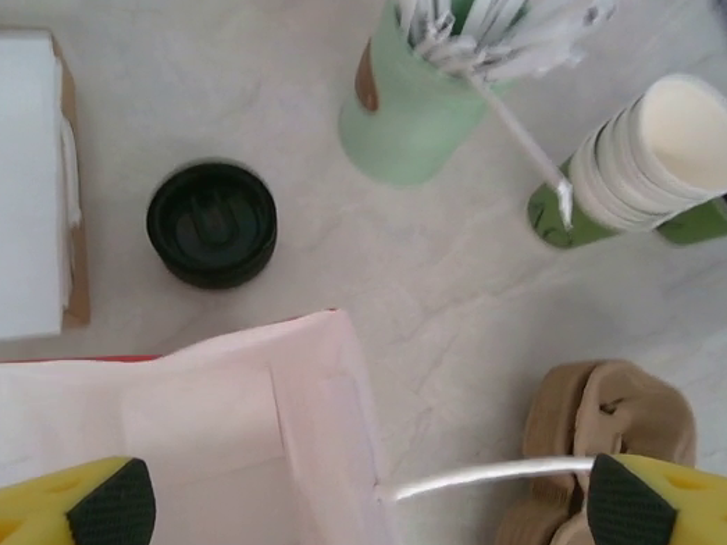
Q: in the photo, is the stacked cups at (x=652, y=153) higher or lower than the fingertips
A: Higher.
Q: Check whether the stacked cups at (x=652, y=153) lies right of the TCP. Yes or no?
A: Yes.
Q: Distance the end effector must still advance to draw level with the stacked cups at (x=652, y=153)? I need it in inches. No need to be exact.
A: Approx. 11 inches.
